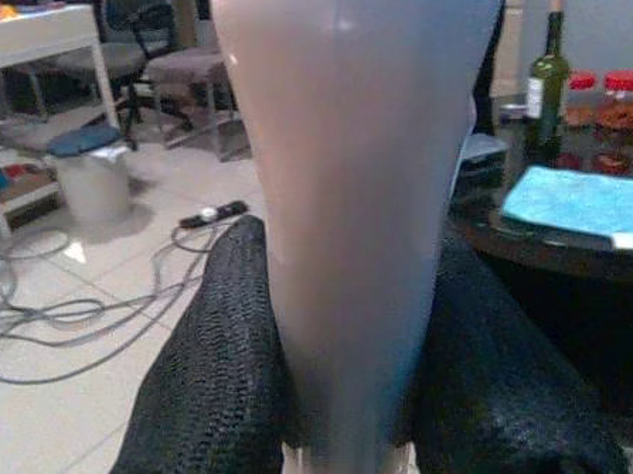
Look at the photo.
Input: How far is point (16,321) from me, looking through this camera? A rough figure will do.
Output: 135 centimeters
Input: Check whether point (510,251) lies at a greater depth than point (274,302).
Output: yes
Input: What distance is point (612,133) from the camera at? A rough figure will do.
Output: 115 centimeters
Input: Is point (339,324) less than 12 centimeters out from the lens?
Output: yes
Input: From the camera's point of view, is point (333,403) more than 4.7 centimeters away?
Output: yes
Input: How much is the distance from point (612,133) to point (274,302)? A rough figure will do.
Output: 125 centimeters
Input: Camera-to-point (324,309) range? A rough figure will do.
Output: 6 centimeters
